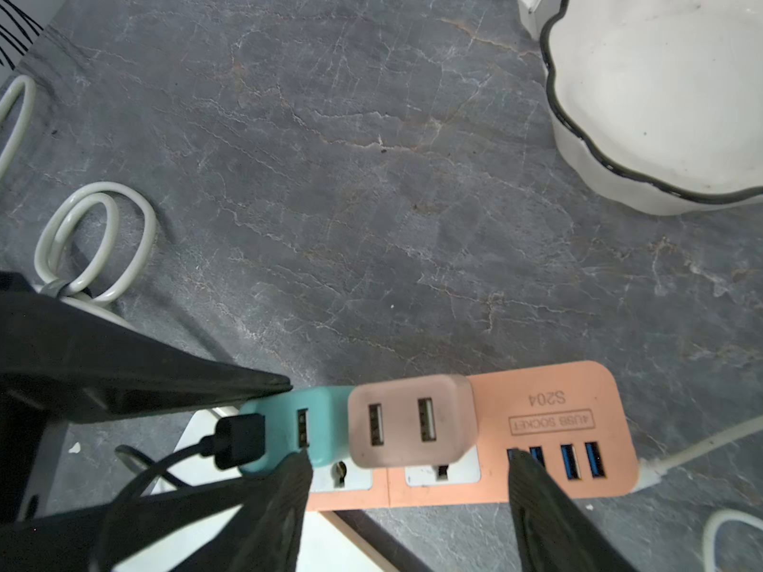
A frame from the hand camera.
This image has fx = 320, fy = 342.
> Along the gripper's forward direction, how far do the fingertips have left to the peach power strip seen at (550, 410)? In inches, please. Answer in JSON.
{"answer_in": 1.6}
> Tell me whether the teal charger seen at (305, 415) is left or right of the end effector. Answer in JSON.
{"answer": "left"}
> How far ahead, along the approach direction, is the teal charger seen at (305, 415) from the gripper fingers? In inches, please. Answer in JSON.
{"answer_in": 0.8}
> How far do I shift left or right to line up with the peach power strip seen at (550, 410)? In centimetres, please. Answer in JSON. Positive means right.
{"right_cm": 6.0}
